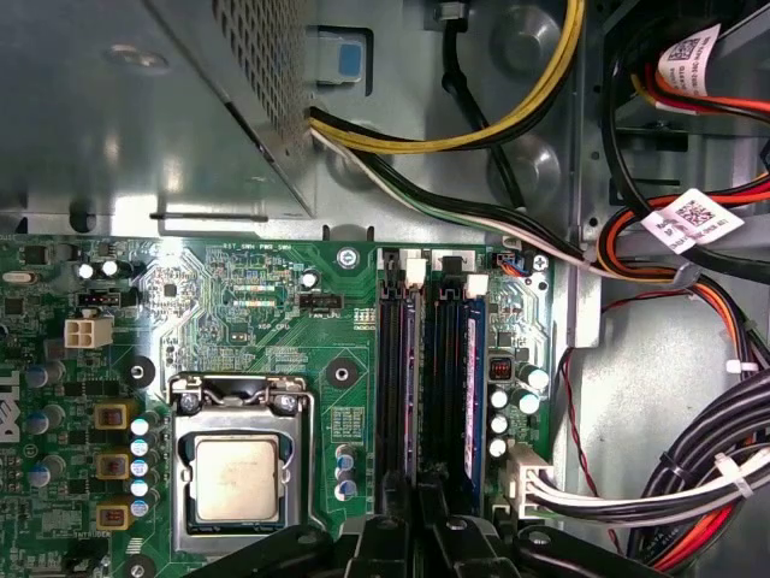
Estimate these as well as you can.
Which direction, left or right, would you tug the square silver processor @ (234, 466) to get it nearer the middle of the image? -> Right
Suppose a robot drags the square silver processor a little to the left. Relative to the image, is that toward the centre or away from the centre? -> Away from the centre
